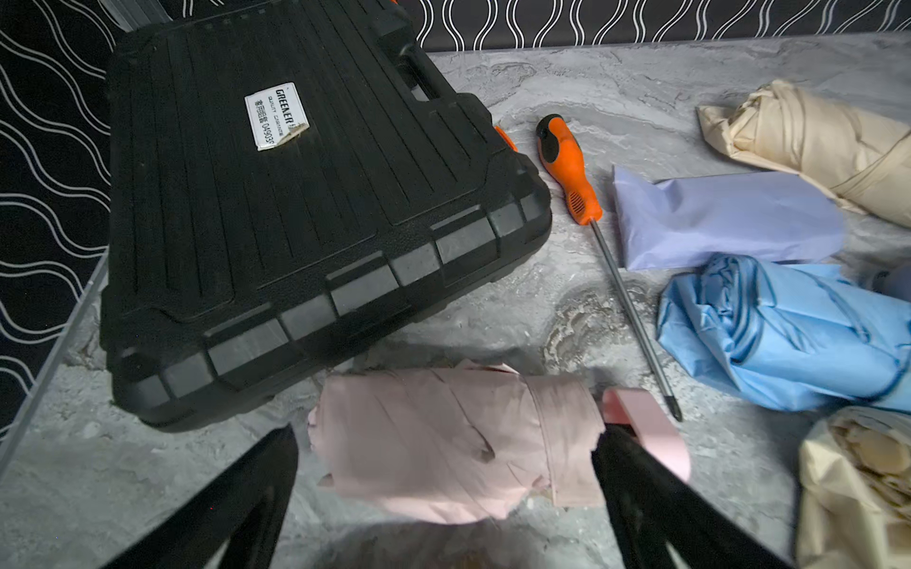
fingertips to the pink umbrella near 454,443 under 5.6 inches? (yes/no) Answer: Yes
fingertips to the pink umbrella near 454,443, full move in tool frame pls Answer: Right: 0.1 inches, down: 2.1 inches, forward: 1.6 inches
